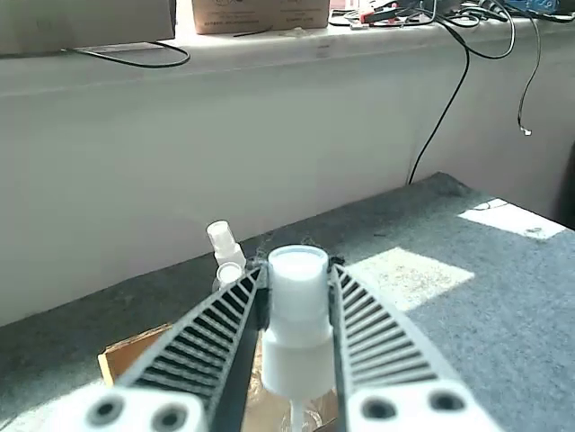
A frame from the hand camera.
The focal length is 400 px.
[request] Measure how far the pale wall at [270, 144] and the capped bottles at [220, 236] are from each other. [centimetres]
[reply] My estimate is 22.9 cm.
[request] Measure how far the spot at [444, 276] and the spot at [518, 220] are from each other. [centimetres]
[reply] My estimate is 20.6 cm.
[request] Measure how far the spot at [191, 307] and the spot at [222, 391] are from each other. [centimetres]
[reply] My estimate is 38.5 cm.
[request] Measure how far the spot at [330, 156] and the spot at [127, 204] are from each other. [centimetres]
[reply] My estimate is 28.9 cm.
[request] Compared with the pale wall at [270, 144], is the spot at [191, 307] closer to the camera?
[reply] yes
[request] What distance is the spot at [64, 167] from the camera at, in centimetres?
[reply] Around 40.0 cm.
